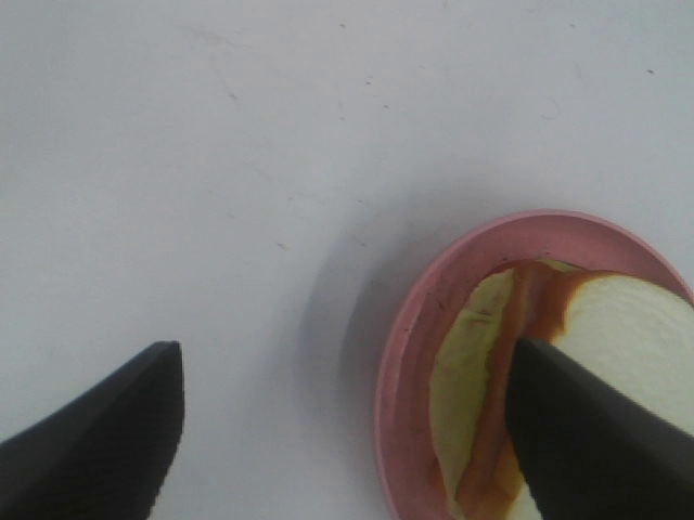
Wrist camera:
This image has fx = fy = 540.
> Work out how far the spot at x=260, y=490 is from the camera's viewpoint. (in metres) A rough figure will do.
0.26
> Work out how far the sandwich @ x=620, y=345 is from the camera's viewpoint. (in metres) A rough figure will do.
0.27
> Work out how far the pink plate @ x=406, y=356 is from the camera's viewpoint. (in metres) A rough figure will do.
0.28
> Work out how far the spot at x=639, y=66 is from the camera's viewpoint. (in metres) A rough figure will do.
0.37
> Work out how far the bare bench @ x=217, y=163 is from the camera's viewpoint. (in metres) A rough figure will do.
0.28
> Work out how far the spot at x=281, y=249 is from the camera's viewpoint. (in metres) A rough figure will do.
0.28
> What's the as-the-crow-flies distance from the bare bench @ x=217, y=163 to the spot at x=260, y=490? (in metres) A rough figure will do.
0.16
